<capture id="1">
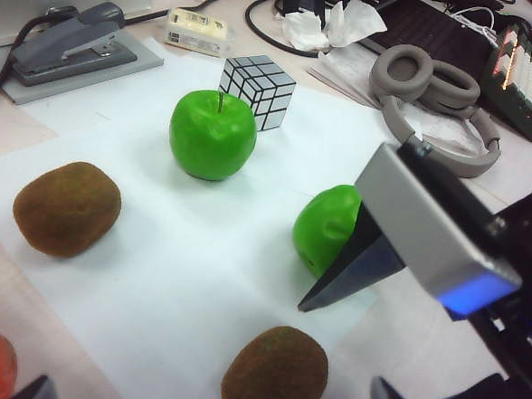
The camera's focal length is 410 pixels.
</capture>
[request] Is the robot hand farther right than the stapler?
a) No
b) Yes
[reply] b)
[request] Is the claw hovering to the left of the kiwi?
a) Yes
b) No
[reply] b)
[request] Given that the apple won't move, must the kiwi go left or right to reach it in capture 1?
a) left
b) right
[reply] b)
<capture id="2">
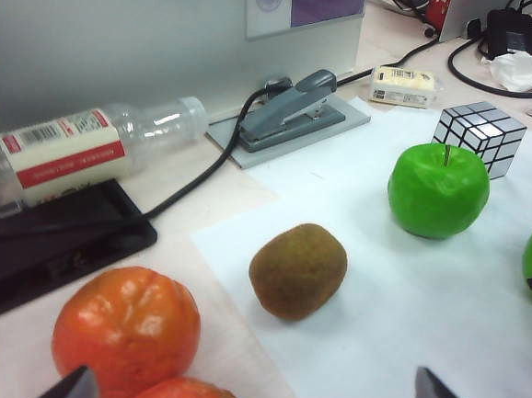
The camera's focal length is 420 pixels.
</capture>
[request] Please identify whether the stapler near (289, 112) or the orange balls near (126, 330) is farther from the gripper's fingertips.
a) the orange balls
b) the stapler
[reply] b)
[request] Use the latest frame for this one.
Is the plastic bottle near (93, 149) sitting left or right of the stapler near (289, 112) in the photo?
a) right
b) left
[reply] b)
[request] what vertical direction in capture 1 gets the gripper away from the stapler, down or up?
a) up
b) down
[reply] b)
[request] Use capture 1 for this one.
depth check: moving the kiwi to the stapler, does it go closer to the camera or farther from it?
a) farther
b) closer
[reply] a)
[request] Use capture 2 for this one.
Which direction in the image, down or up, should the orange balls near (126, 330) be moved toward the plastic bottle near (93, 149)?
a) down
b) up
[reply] b)
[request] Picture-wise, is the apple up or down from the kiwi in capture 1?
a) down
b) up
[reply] b)
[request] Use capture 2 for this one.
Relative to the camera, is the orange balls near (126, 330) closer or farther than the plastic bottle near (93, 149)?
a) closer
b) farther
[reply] a)
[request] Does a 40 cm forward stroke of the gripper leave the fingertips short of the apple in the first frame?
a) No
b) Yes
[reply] a)
